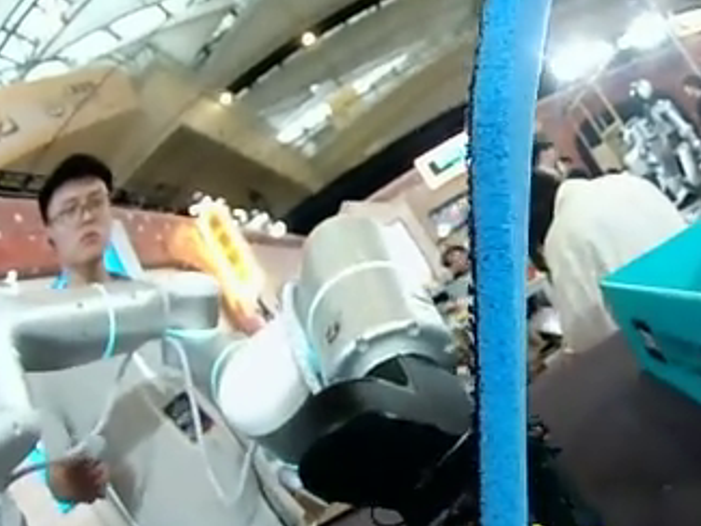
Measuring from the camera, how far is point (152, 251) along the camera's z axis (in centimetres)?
441.6

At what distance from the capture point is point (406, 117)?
22.702 feet

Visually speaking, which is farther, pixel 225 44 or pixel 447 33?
pixel 447 33

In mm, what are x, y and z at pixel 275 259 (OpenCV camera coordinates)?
(-1106, -78, 6588)

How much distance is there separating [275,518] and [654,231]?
1.085 m

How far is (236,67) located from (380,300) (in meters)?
6.250

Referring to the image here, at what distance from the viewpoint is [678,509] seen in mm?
240

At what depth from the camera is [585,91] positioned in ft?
17.435

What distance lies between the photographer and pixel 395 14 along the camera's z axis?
580.5 centimetres

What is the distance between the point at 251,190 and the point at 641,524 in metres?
7.361

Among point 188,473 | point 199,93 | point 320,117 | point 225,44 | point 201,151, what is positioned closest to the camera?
point 188,473

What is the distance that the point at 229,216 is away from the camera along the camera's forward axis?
557.1cm

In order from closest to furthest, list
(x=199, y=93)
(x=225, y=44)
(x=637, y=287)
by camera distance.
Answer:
(x=637, y=287), (x=225, y=44), (x=199, y=93)

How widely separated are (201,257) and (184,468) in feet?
15.151

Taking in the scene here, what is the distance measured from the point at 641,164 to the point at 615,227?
3704 millimetres

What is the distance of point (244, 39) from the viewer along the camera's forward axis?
538.4cm

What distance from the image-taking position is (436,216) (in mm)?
6843

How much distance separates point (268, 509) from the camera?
0.835 meters

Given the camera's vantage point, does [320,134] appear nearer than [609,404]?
No

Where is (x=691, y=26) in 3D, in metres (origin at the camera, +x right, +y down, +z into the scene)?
(3.769, -3.344, 4.037)

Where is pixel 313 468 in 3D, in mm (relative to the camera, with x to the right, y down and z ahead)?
(-22, 93, 198)

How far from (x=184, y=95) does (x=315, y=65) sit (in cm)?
187.9

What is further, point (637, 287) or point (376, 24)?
point (376, 24)
